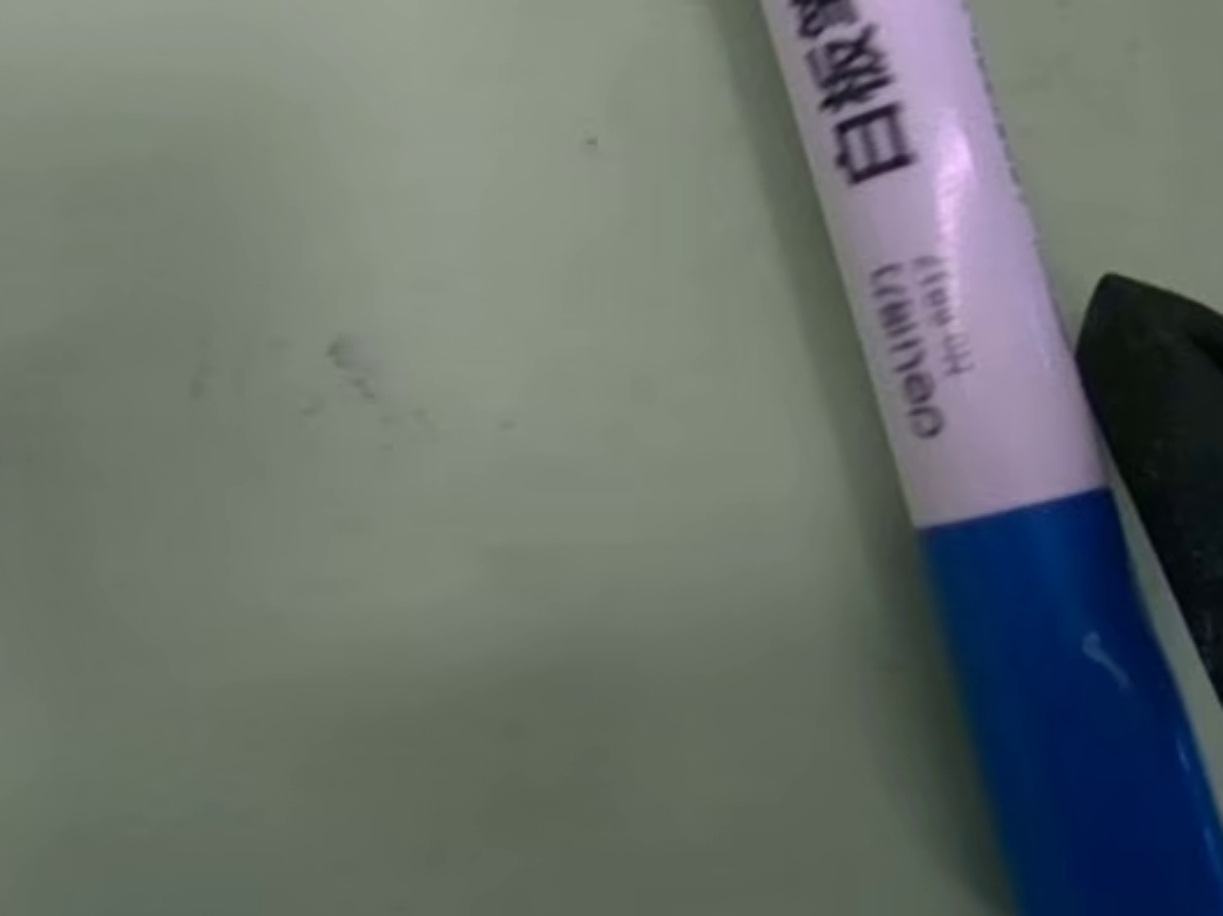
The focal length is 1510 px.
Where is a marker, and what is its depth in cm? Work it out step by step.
Pixel: (1128, 898)
Endpoints: (846, 281), (1030, 228)
Size in the image = sqrt((1030 - 846)^2 + (281 - 228)^2) = 191 px
True size ≈ 1.5 cm
Depth = focal length * true size / size in the image = 1510 * 1.5 / 191 = 11.9 cm
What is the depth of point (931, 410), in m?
0.122
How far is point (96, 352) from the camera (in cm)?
13.9
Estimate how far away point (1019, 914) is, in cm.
12.1
